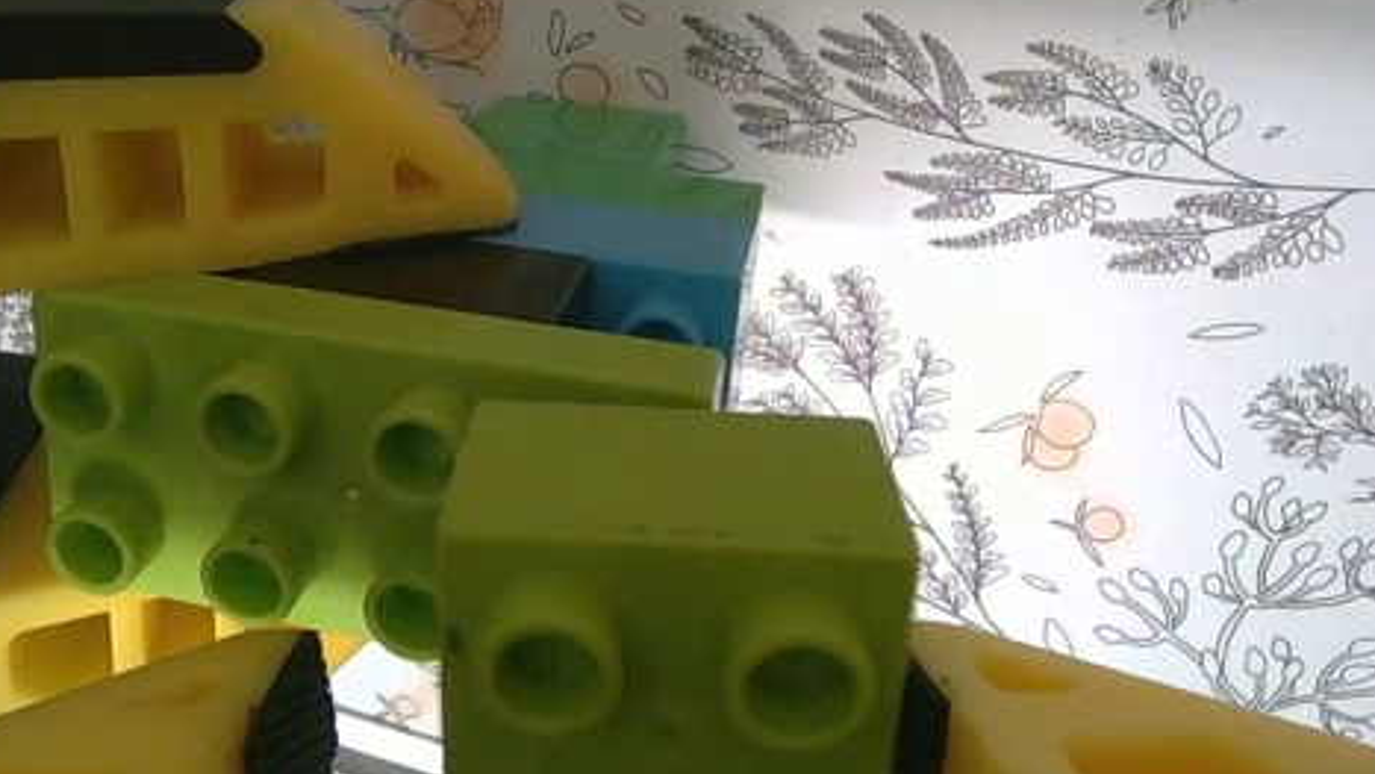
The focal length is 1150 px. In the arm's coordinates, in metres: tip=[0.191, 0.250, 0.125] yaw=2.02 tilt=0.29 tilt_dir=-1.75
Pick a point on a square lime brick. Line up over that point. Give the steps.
Square lime brick: at (678, 710)
Going straight down, the gripper lands at: (597, 678)
Gap right in the picture ≈ 0.008 m
Gap up in the picture ≈ 0.007 m (measured in the arm's xy plane; from this camera angle, the point appears below the landing spot)
Picture right, in the arm's axes = (cos(yaw), sin(yaw)) = (cos(2.02), sin(2.02)) = (-0.434, 0.901)
Picture up, in the arm's axes = (-sin(yaw), cos(yaw)) = (-0.901, -0.434)
Move = gap right · picture right + gap up · picture up = 0.008 · (-0.434, 0.901) + 0.007 · (-0.901, -0.434) = (-0.010, 0.004) m
Target = tip + move = (0.191, 0.250) + (-0.010, 0.004) = (0.181, 0.254) m
Distance to move = √((-0.010)² + 0.004²) = 0.011 m
Lined up before moving (within 0.02 m)? 0.011 < 0.02, so yes
